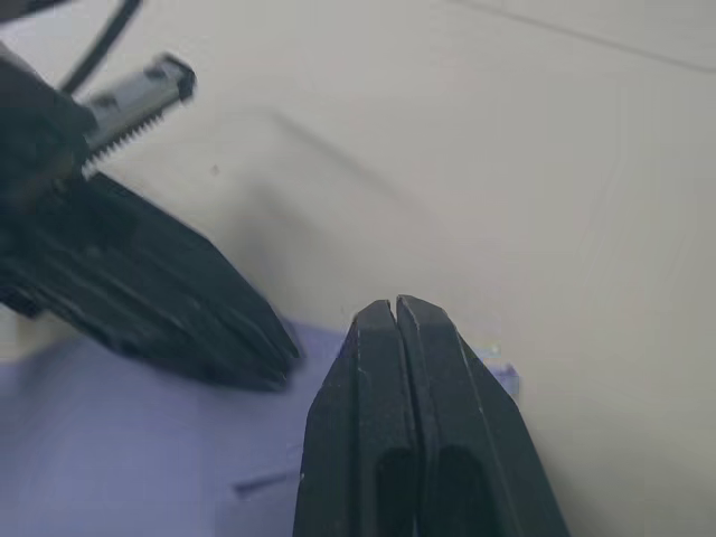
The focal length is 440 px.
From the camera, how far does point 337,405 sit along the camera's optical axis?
0.065 metres

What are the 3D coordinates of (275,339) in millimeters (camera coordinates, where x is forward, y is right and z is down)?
(99, -19, 17)

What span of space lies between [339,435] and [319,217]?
0.097 metres

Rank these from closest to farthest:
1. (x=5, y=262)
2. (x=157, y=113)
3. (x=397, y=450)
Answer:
(x=397, y=450), (x=5, y=262), (x=157, y=113)

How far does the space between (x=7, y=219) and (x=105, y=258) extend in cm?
2.0

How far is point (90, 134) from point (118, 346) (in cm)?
5.4

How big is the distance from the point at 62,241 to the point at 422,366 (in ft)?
0.273

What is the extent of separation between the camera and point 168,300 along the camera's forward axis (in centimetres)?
9.6

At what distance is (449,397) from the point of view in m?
0.063

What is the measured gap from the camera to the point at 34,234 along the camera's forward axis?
9.5 cm

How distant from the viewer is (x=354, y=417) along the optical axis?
2.42 inches

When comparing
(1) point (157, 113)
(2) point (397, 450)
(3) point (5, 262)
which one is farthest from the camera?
(1) point (157, 113)

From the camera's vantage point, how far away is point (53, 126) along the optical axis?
0.319 ft

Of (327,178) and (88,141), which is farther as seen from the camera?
(327,178)

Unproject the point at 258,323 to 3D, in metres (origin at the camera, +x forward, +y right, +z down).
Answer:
(0.099, -0.022, 0.013)

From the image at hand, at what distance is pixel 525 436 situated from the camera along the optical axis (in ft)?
0.199

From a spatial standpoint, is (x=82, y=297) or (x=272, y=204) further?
(x=272, y=204)

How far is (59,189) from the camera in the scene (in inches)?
3.94

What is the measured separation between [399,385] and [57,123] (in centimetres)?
9.5

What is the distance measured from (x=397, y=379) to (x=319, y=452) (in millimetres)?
16

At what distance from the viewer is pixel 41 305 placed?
96 millimetres

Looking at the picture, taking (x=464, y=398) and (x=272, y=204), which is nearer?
(x=464, y=398)

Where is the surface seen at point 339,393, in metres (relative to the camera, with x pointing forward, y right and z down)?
(0.067, -0.003, 0.019)
